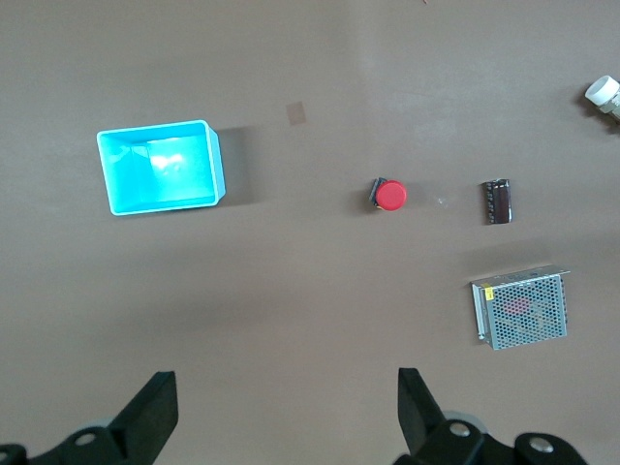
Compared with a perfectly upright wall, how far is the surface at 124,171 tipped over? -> roughly 6°
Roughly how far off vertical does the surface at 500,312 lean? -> roughly 86°
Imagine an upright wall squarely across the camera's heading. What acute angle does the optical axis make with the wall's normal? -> roughly 81°
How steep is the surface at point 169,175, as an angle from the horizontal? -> roughly 0°
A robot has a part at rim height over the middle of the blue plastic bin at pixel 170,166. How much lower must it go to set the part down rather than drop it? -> roughly 2.6 inches
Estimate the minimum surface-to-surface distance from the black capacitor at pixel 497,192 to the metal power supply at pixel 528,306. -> roughly 3.1 inches
